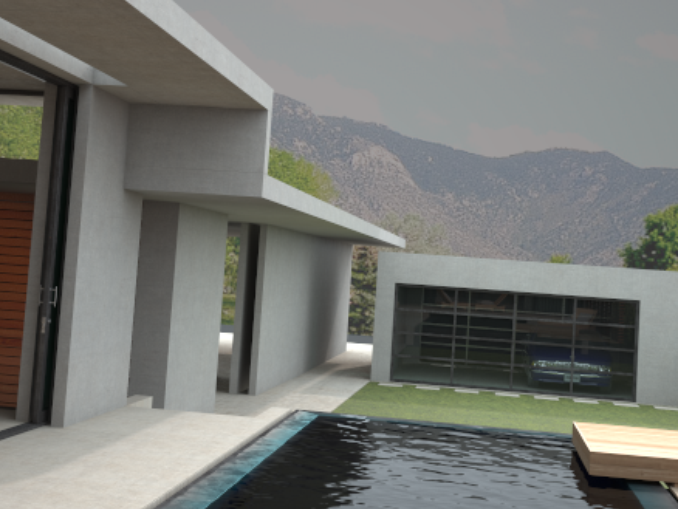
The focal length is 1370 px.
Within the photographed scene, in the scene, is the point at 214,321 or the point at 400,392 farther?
the point at 400,392

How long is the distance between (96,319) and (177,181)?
1.69 m

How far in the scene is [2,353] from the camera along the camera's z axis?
17676 millimetres

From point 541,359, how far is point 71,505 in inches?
842

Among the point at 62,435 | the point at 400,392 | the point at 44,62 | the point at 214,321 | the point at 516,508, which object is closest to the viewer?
the point at 516,508

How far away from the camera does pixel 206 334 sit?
19.4 meters

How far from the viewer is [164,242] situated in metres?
17.1

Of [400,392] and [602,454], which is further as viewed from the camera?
[400,392]

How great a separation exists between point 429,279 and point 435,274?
17 cm

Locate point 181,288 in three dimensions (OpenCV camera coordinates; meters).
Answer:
(-2.02, 0.43, 17.61)

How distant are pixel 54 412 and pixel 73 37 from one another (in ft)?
13.9

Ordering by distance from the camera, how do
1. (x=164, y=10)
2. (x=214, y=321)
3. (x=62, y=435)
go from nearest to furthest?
(x=164, y=10)
(x=62, y=435)
(x=214, y=321)

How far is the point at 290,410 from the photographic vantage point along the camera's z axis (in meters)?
16.1

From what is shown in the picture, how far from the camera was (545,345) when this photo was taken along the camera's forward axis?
29.7 meters

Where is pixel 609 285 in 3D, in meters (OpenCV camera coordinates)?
(5.66, 0.62, 29.39)

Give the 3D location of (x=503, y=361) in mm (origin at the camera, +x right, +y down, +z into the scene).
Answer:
(3484, 2236, 29744)

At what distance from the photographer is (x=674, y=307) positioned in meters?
29.2

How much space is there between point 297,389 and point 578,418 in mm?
5172

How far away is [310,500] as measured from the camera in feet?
33.2

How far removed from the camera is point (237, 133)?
14.3m

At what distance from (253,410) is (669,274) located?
37.8ft

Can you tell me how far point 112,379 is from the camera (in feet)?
47.8
